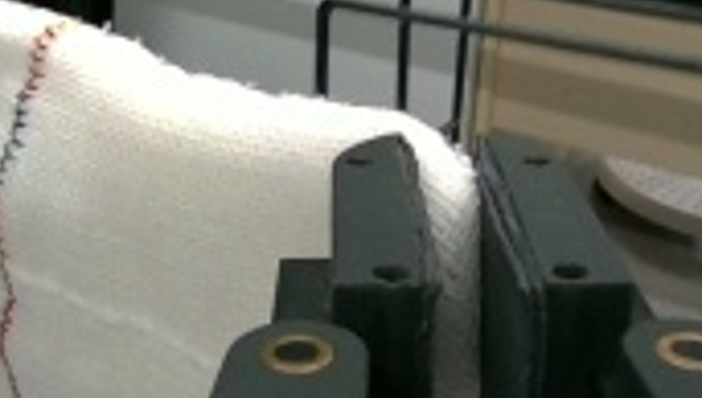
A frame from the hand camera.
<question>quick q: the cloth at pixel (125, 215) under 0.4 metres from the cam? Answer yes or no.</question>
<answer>yes</answer>
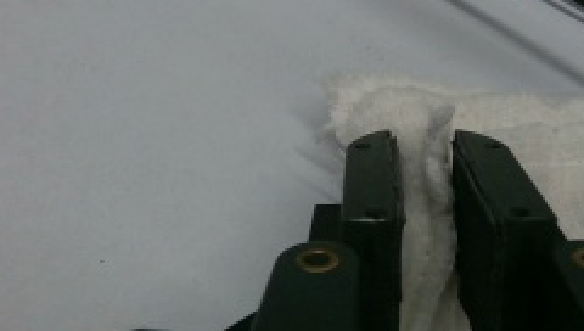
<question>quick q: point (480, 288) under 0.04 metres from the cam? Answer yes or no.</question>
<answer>no</answer>
